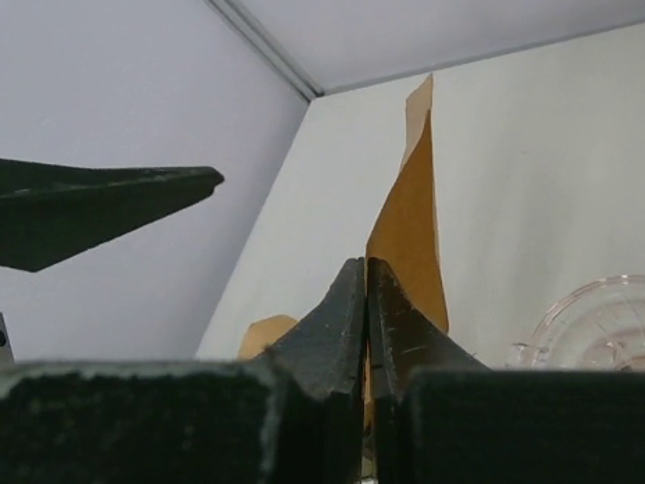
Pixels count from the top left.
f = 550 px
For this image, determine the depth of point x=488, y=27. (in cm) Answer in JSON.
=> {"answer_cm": 72.0}
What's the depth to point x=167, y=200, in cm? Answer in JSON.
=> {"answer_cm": 18.4}
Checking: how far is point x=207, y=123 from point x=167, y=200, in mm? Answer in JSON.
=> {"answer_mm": 735}
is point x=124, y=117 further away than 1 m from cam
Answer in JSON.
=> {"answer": false}
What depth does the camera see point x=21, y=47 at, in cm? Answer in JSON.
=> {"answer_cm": 70.3}
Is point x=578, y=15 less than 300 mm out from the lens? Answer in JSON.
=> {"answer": false}
